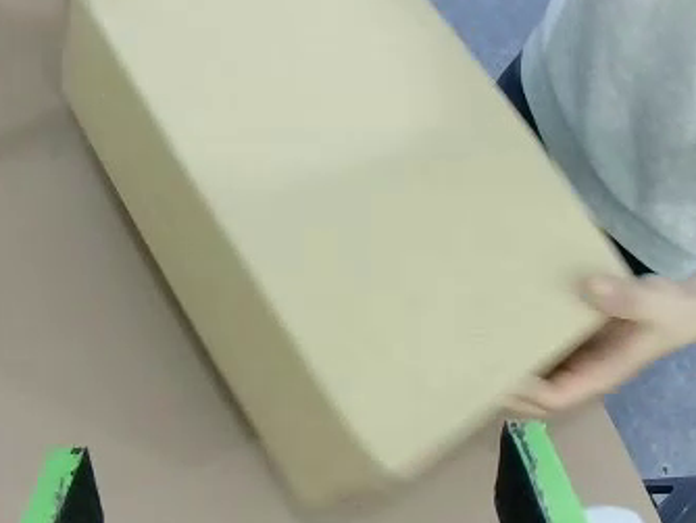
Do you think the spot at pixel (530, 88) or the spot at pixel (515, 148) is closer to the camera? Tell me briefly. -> The spot at pixel (515, 148) is in front.
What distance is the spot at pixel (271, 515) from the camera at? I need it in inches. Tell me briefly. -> The camera is 19.0 inches from the spot at pixel (271, 515).
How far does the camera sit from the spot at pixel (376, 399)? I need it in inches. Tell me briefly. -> 15.6 inches or so.
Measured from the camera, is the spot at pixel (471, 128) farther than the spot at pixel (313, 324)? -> yes
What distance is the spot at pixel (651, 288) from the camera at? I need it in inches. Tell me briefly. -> Around 17.7 inches.
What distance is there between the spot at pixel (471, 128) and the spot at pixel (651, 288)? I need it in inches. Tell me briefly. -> Straight line: 6.1 inches.
